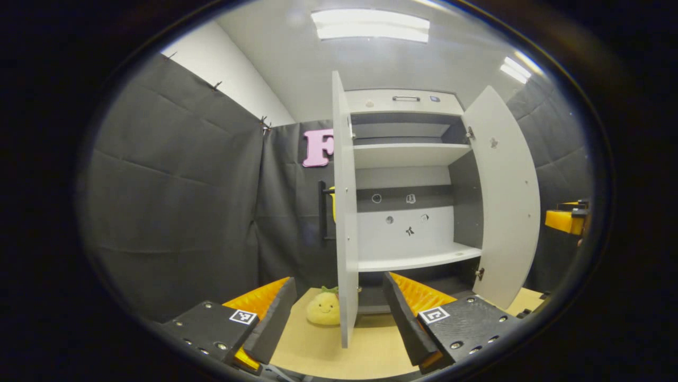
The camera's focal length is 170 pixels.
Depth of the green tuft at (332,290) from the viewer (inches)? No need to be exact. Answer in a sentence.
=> The depth of the green tuft at (332,290) is 26 in.
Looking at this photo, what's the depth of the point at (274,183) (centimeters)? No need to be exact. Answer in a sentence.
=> Along the camera's viewing axis, the point at (274,183) is 109 cm out.
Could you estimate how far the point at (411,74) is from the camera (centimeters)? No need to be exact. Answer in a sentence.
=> From where the picture was taken, the point at (411,74) is about 151 cm away.
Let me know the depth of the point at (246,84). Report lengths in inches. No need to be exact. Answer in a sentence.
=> The point at (246,84) is at a depth of 50 in.
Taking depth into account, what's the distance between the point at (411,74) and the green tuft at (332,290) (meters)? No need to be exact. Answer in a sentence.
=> From the point at (411,74) to the green tuft at (332,290) it is 2.61 m.
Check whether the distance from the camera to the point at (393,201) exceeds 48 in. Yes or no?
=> No
